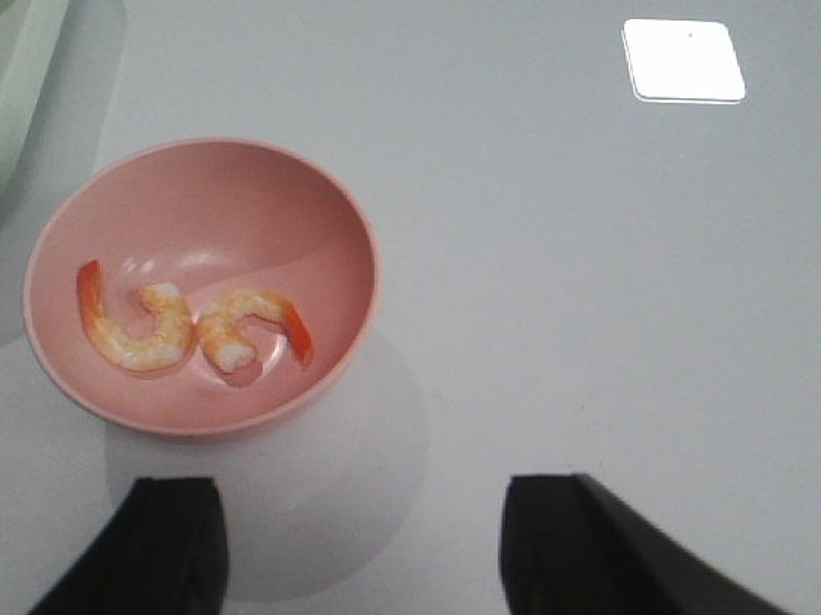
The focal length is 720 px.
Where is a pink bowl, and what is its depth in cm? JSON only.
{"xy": [212, 216], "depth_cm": 32.8}
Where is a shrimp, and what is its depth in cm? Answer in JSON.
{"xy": [153, 353], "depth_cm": 30.9}
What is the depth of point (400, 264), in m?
0.352
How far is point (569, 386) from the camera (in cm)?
32.3
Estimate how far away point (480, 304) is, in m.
0.342
